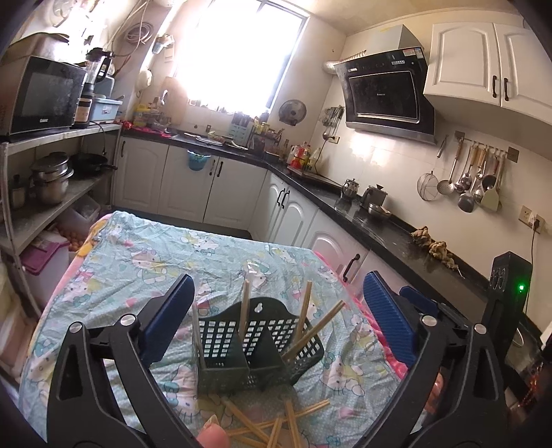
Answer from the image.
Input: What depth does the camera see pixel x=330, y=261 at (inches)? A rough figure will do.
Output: Close to 35 inches.
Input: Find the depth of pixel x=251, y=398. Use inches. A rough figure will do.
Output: Roughly 10 inches.
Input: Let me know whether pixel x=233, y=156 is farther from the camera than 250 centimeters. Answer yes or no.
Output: no
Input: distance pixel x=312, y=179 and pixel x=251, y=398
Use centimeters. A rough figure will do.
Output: Best guess: 126 centimeters.
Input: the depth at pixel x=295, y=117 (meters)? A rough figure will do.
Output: Maybe 2.10 meters.
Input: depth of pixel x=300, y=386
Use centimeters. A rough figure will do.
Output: That's 29 centimeters.
